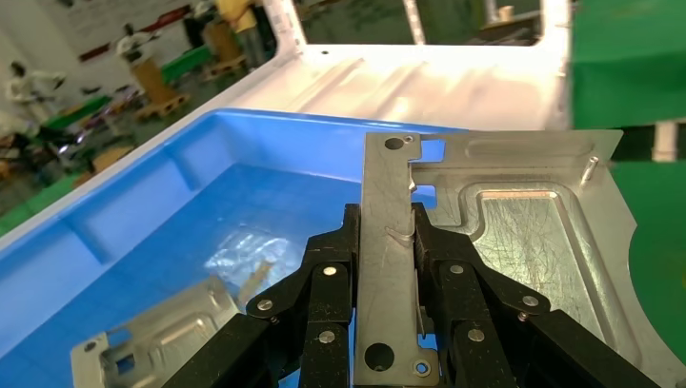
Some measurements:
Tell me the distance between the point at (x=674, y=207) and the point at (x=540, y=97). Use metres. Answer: 0.351 meters
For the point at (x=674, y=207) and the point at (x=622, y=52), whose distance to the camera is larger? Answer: The point at (x=622, y=52)
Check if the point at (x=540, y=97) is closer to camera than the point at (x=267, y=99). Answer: Yes
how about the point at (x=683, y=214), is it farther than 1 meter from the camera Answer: No
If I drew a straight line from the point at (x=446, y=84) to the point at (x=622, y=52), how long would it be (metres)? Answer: 0.891 meters
